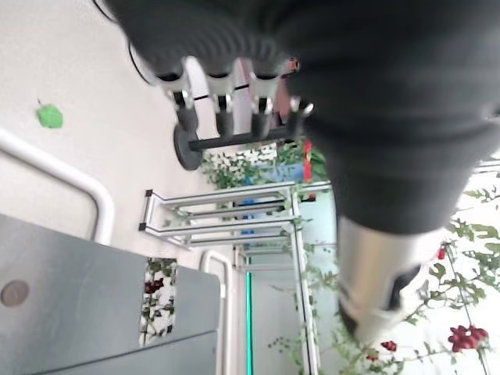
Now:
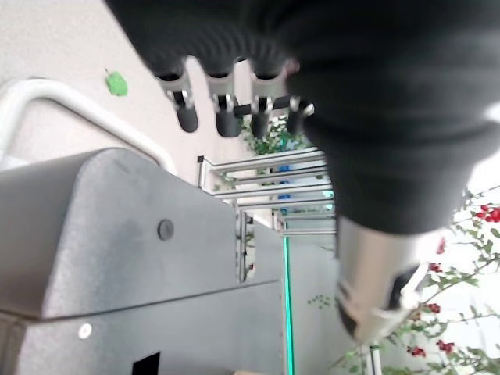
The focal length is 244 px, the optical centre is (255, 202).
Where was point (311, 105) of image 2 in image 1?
on the gripper
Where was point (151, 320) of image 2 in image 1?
out of view
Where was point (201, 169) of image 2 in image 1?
[149, 203]
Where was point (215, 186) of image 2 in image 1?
[165, 221]
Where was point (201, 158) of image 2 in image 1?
[150, 192]
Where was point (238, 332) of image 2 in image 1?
out of view
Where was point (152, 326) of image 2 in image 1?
out of view
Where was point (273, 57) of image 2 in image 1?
on the gripper
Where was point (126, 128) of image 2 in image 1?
[54, 161]
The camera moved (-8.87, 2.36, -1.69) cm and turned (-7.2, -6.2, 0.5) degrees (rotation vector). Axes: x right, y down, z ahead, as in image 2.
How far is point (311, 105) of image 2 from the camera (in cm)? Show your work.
Match in image 1: it moves with the camera, so can't triangulate
Estimated depth ~ 7.3 cm
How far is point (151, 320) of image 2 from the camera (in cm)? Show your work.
Match in image 1: out of view, so can't triangulate
Estimated depth ~ 23.7 cm
